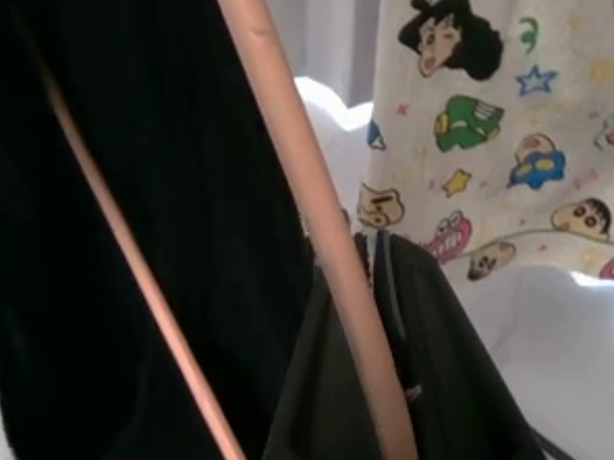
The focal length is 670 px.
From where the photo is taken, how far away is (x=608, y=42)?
39.9 cm

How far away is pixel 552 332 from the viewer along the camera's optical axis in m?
1.113

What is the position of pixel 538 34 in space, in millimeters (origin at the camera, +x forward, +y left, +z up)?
(391, -133, 112)

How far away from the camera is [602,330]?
1.106 metres

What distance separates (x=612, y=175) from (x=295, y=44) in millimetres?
1051

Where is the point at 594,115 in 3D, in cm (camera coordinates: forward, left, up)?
(45.0, -19.2, 7.6)

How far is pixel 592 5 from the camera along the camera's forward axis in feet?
1.234

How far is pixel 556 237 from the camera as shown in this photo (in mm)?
562

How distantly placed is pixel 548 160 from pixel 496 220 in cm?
7.1

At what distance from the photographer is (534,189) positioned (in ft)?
1.697

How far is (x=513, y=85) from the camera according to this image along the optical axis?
423 millimetres

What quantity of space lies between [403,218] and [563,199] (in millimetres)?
138

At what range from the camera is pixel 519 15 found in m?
0.380

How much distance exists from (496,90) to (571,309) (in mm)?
813

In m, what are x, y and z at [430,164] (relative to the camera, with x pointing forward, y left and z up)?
(0.466, -0.085, 0.044)

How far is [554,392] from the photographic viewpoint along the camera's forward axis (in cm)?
106.2
